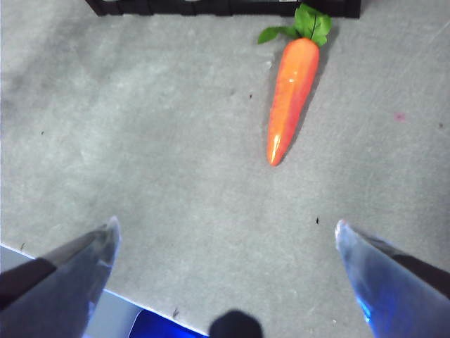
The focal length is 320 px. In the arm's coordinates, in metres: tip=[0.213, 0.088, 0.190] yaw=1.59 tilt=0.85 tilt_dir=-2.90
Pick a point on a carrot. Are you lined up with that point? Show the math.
Carrot: pixel (291, 89)
Going straight down, the gripper lands at: (276, 280)
Error right in the picture ≈ 0.029 m
Error up in the picture ≈ 0.181 m
Picture right, in the arm's axes = (cos(yaw), sin(yaw)) = (cos(1.59), sin(1.59)) = (-0.019, 1.000)
Picture up, in the arm's axes = (-sin(yaw), cos(yaw)) = (-1.000, -0.019)
Move = error right × picture right + error up × picture up = 0.029 × (-0.019, 1.000) + 0.181 × (-1.000, -0.019) = (-0.182, 0.026) m
Goal = tip + move = (0.213, 0.088) + (-0.182, 0.026) = (0.031, 0.114) m
Length of the move = √((-0.182)² + 0.026²) = 0.184 m
Lined up (within 0.02 m)? 0.184 ≥ 0.02, so no
